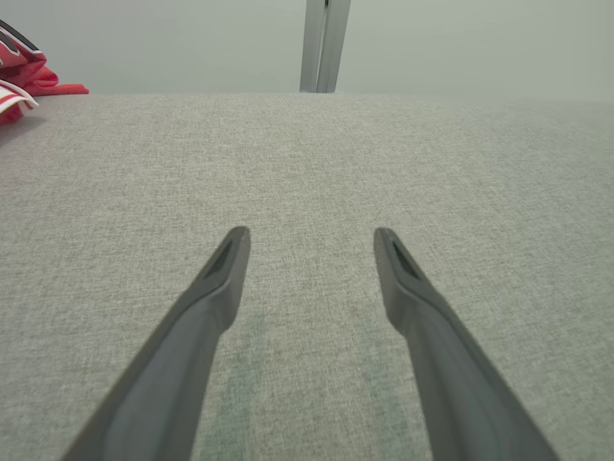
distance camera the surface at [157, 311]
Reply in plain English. The surface at [157, 311] sits 13.1 cm from the camera.
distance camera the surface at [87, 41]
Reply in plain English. The surface at [87, 41] sits 47.0 cm from the camera.
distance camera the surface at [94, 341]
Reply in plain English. The surface at [94, 341] sits 12.0 cm from the camera.
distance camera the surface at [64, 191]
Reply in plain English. The surface at [64, 191] sits 17.2 cm from the camera.
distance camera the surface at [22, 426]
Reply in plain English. The surface at [22, 426] sits 10.0 cm from the camera.
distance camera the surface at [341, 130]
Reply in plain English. The surface at [341, 130] sits 25.2 cm from the camera.
